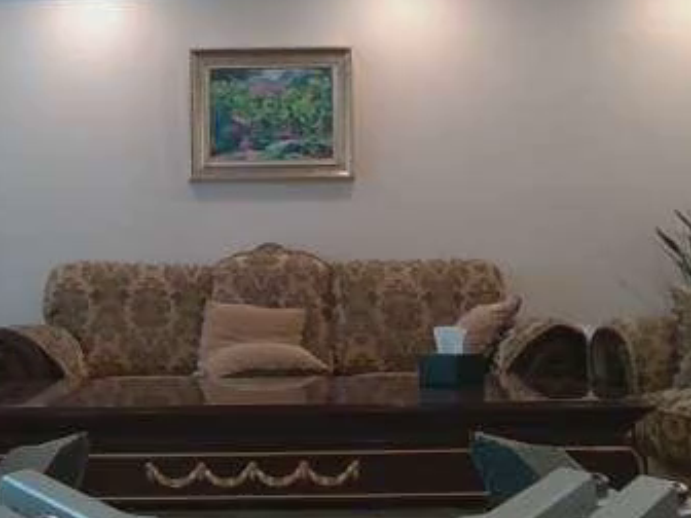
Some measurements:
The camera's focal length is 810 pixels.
**the point at (469, 177) or the point at (233, 323) nearer to camera
Answer in a sentence.**
Measured from the camera, the closer of the point at (469, 177) and the point at (233, 323) is the point at (233, 323).

**Depth reading at the point at (68, 231) in meters? Answer in a sentence.**
Looking through the camera, the point at (68, 231) is about 3.92 meters away.

**Guess how far the point at (142, 23) is from the lens. I need it in meters. Answer in a sentence.**
The point at (142, 23) has a depth from the camera of 4.06 meters.

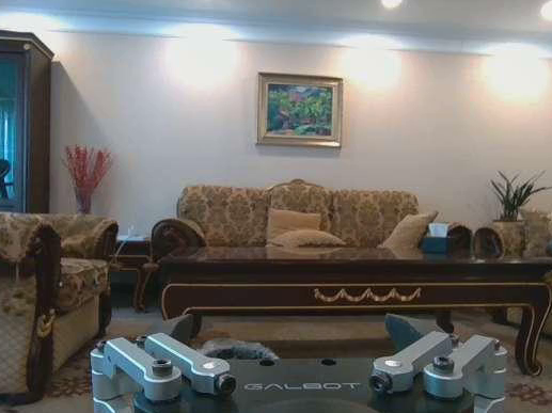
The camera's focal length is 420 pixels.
**the point at (519, 36) or the point at (12, 132) nearer to camera
Answer in a sentence.**
Measured from the camera, the closer of the point at (519, 36) and the point at (12, 132) is the point at (12, 132).

**Depth reading at the point at (64, 154) in meters? Answer in a sentence.**
Looking through the camera, the point at (64, 154) is about 3.77 meters away.

**Guess how far the point at (196, 36) is from the lens. I need it in meters. Answer in a sentence.**
The point at (196, 36) has a depth from the camera of 3.98 meters.

